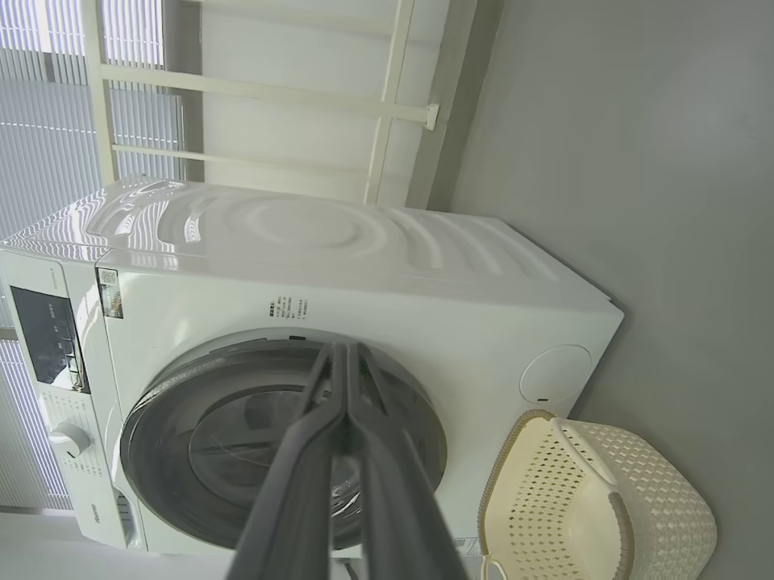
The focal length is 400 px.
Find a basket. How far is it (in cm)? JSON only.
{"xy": [664, 516], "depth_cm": 35.4}
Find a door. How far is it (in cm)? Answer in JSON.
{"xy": [164, 420], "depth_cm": 50.2}
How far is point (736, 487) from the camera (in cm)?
36.5
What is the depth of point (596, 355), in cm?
52.1
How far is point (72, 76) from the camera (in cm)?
116.2
